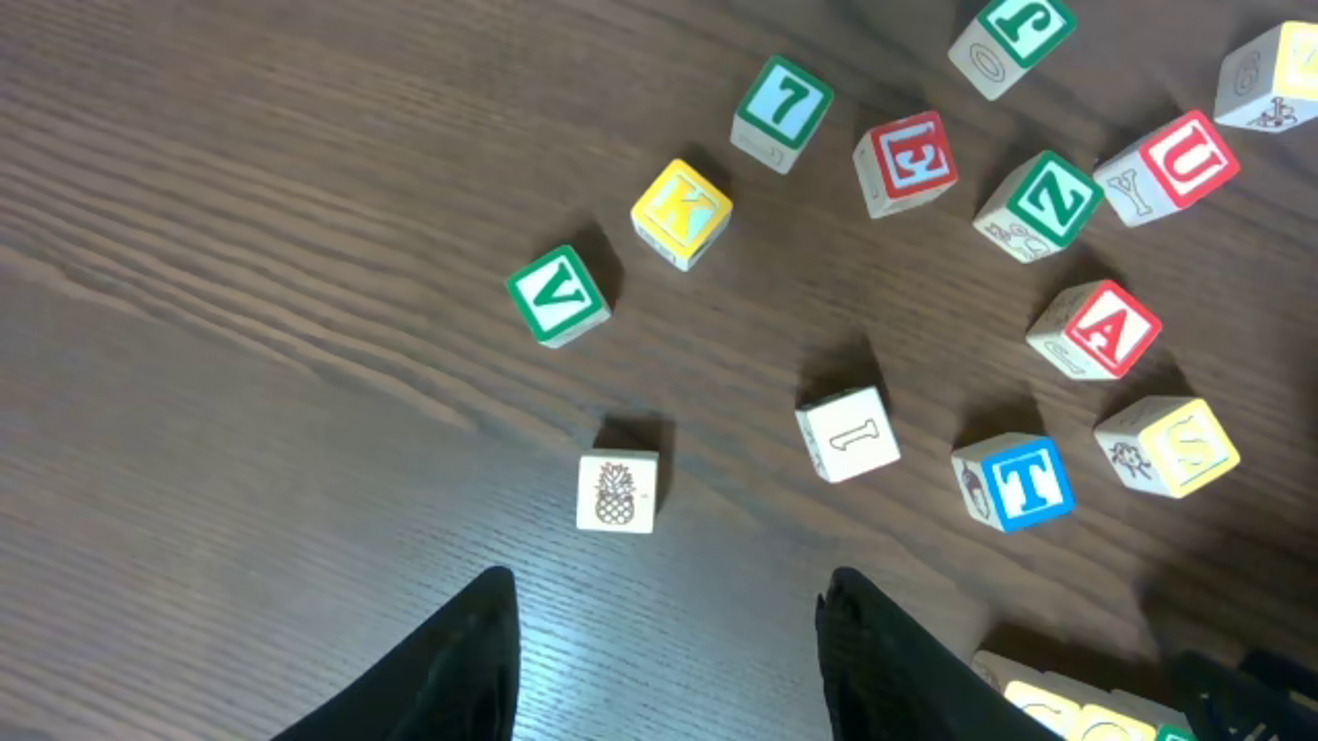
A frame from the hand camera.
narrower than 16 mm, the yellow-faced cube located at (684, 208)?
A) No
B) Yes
A) No

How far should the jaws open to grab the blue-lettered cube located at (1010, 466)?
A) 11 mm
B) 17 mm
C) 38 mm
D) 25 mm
C) 38 mm

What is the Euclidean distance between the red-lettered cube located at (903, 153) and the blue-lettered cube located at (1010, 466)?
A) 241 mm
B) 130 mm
B) 130 mm

